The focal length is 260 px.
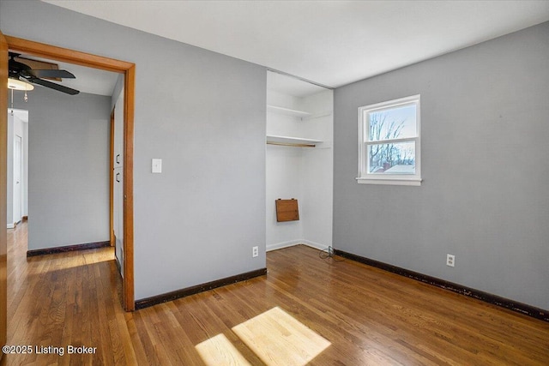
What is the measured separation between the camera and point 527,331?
2062 millimetres

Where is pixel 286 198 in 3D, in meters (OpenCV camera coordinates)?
(0.20, 0.26, 4.43)

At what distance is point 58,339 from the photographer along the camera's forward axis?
1893 mm

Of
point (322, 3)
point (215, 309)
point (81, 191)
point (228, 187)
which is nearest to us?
point (322, 3)

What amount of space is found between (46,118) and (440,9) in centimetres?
511

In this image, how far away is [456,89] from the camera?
2754mm

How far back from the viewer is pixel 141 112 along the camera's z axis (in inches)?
93.9

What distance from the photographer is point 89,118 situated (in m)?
4.26

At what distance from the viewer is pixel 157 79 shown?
2.46 meters

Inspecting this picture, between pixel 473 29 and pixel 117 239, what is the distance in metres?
4.50

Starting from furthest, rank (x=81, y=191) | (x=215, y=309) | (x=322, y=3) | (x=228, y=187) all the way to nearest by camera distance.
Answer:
(x=81, y=191), (x=228, y=187), (x=215, y=309), (x=322, y=3)

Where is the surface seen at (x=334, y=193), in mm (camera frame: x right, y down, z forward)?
(929, 158, 4043)

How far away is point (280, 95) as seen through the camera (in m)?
4.36

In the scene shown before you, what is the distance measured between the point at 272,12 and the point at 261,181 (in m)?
1.75

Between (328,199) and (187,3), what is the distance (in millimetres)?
3077

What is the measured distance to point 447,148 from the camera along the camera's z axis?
2.84 metres

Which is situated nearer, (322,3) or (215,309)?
(322,3)

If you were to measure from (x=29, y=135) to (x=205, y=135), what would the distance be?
3068 mm

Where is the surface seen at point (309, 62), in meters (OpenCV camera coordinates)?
(0.40, -1.41, 3.06)

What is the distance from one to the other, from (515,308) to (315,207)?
2586mm

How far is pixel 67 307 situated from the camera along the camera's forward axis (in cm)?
237

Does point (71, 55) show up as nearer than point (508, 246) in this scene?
Yes
